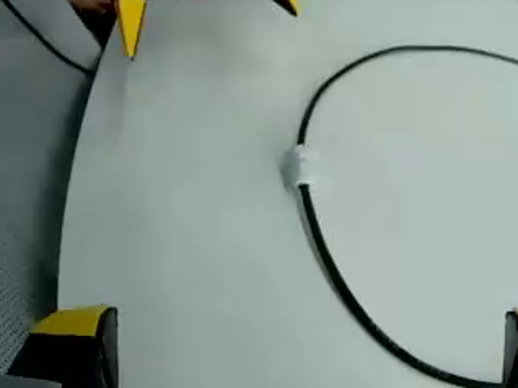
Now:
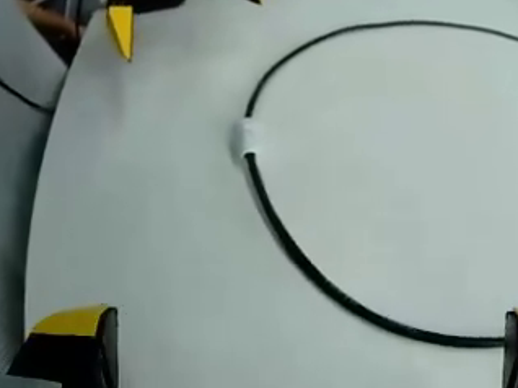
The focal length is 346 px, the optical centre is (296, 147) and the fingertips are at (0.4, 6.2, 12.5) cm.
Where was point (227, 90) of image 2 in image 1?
[276, 105]
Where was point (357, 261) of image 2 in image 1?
[395, 300]
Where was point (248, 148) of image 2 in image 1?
[302, 179]
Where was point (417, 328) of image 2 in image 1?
[433, 365]
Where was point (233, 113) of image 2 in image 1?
[284, 132]
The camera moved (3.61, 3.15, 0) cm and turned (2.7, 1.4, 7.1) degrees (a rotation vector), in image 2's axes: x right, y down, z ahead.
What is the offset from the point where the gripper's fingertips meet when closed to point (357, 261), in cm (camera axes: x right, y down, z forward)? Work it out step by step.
Same point in image 1: (395, 300)
Lens distortion: too large to triangulate
Estimated depth ~ 19.2 cm
Right of the camera ~ 3.6 cm
Down from the camera ~ 6.7 cm
Offset = (right, down, depth) - fingertips = (3.6, 6.7, 19.2) - (0.4, 6.2, 12.5) = (3.2, 0.5, 6.7) cm
Would the fingertips close on that exact spot? no
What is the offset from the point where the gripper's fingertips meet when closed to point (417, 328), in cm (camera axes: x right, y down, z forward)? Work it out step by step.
Same point in image 1: (433, 365)
Lens distortion: too large to triangulate
Estimated depth ~ 15.9 cm
Right of the camera ~ 6.5 cm
Down from the camera ~ 9.7 cm
Offset = (right, down, depth) - fingertips = (6.5, 9.7, 15.9) - (0.4, 6.2, 12.5) = (6.1, 3.5, 3.4) cm
Would the fingertips close on that exact spot? no
